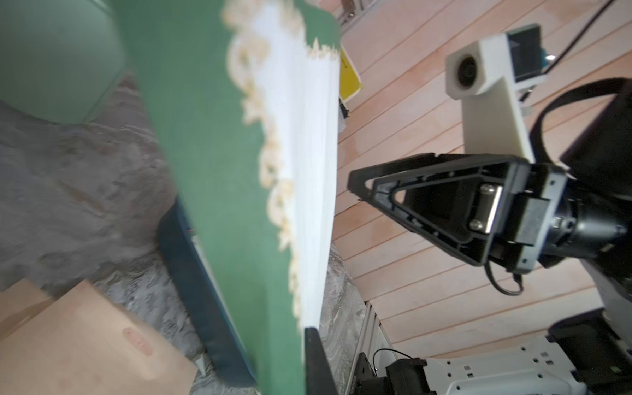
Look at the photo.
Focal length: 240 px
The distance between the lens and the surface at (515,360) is 377 mm.
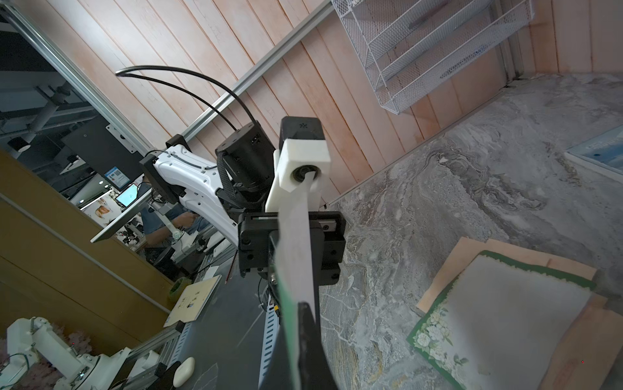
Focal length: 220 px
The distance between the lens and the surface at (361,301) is 414 mm.
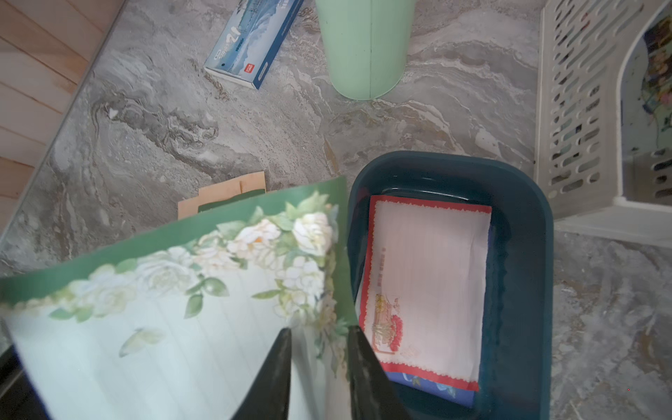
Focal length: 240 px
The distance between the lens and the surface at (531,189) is 200 mm.
